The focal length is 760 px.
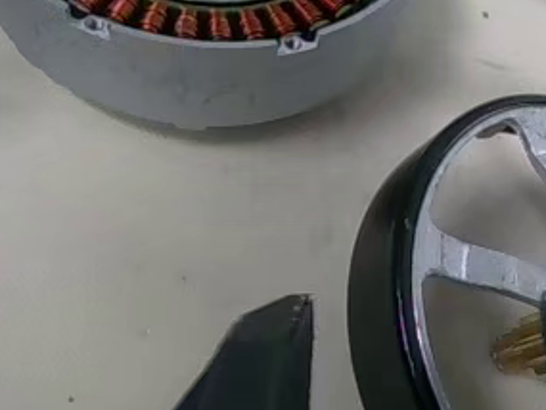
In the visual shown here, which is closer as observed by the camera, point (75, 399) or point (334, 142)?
point (75, 399)

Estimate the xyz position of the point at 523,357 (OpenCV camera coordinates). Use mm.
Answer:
(48, 29, 139)

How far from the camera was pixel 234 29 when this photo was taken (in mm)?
147

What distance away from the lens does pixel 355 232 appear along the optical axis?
0.151 meters

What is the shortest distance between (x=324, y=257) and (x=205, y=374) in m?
0.072

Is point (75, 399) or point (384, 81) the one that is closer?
point (75, 399)

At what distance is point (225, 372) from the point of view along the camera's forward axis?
0.076m

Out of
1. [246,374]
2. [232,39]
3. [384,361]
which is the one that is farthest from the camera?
[232,39]

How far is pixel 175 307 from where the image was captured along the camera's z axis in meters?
0.138

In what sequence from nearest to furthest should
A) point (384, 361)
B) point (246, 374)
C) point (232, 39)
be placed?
point (246, 374) → point (384, 361) → point (232, 39)

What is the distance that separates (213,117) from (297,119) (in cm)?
2.3

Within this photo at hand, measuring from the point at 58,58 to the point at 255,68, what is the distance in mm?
38

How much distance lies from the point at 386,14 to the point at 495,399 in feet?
0.251

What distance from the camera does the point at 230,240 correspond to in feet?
0.482

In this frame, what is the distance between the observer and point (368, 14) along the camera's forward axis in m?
0.141

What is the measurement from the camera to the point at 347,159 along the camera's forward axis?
0.525 feet

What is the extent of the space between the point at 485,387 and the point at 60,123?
9.7 cm

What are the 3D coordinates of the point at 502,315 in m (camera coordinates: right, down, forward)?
(0.046, 0.022, 0.146)

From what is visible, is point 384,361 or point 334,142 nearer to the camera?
point 384,361

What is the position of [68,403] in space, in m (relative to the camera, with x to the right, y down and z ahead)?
(-0.034, 0.033, 0.128)

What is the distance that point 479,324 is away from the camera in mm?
144

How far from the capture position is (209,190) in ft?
0.497
